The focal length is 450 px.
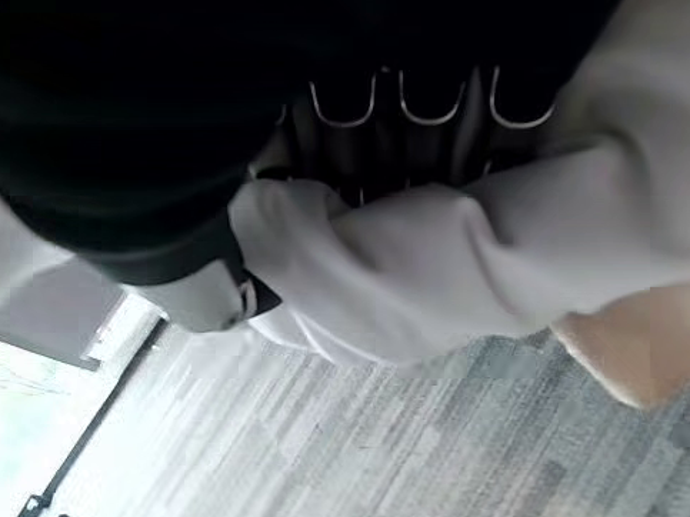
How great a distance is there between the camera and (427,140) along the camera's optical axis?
0.420 feet

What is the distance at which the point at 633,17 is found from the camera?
12.0cm

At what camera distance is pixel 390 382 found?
0.78 metres

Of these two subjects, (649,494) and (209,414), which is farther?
(209,414)

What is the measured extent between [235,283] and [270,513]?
846mm

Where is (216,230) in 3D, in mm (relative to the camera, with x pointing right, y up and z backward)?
(-35, 7, -123)

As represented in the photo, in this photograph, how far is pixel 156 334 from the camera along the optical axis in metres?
1.49

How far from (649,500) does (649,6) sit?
0.55 m

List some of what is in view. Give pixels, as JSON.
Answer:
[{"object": "duvet", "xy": [403, 257]}]

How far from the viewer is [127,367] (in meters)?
1.51

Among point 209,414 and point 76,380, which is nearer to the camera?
point 209,414

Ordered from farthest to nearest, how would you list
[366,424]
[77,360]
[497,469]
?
[77,360]
[366,424]
[497,469]

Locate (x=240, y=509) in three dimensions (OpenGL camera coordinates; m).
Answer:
(-0.211, -0.507, -0.888)

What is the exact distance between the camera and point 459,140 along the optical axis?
0.417 feet

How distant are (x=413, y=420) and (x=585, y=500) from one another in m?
0.27

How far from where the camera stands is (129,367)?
151.2 cm

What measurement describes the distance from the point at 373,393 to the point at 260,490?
319 millimetres

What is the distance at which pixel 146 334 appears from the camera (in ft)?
4.82
